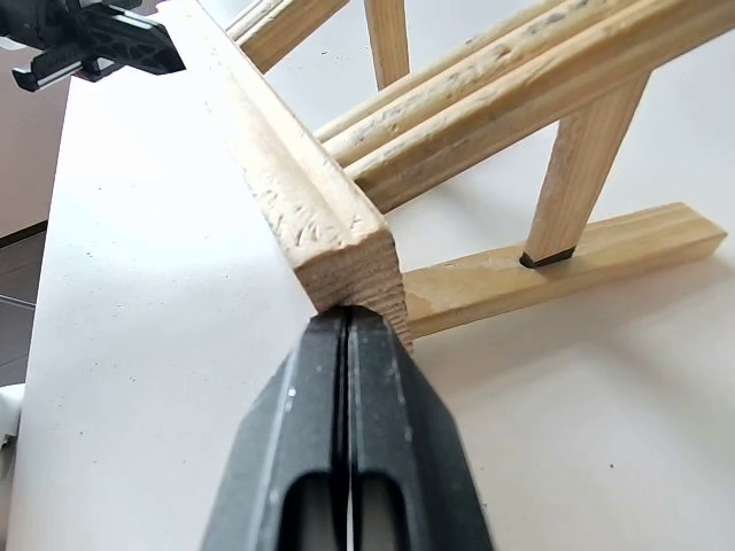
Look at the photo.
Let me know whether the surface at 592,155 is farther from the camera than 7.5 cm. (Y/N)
Y

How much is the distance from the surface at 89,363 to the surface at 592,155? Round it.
Approximately 30 cm

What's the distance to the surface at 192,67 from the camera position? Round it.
Approximately 16 cm

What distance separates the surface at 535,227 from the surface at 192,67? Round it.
Approximately 17 cm

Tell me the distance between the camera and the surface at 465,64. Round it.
Approximately 10 cm

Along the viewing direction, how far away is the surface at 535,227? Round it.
Approximately 17 cm

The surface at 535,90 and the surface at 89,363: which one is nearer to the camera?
The surface at 535,90

